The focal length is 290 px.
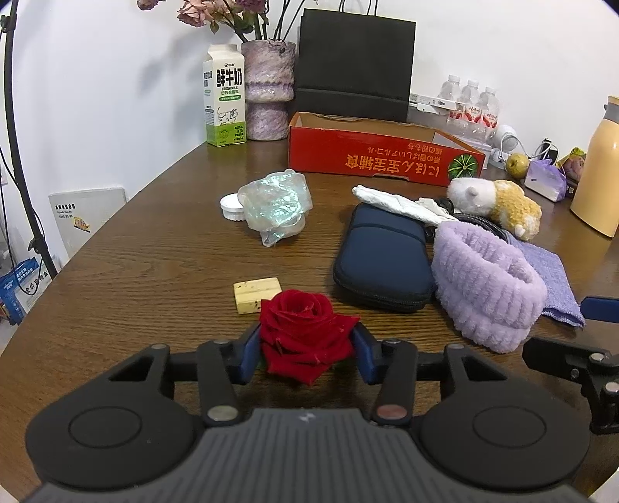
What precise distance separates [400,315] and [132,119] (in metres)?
0.870

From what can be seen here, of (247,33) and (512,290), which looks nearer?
(512,290)

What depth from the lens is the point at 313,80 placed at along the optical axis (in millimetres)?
538

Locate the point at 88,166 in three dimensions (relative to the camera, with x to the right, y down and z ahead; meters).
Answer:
(-0.741, -0.309, 0.728)

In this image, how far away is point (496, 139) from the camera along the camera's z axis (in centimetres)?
63.5

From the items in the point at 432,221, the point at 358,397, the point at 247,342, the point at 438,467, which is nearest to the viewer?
the point at 438,467

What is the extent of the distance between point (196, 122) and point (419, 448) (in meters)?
0.823

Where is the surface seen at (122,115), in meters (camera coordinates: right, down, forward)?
(-0.550, -0.421, 0.650)

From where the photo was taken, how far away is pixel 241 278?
216 millimetres

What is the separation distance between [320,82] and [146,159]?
0.555m

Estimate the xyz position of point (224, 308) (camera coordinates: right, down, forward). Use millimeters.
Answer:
(-56, 34, 187)

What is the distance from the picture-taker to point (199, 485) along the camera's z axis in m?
0.036

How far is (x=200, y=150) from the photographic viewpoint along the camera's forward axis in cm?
54.3

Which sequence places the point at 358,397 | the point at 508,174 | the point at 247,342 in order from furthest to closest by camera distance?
the point at 508,174 → the point at 358,397 → the point at 247,342

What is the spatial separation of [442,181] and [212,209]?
35.2 cm

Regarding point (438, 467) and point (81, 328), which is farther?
point (81, 328)

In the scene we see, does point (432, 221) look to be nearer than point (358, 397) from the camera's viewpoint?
No

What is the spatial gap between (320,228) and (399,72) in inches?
18.72

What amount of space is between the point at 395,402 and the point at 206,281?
0.579 ft

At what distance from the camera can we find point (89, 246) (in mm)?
240

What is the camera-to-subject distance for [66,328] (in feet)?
0.500

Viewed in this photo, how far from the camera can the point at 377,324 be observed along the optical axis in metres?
0.183

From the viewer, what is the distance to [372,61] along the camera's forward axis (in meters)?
0.506
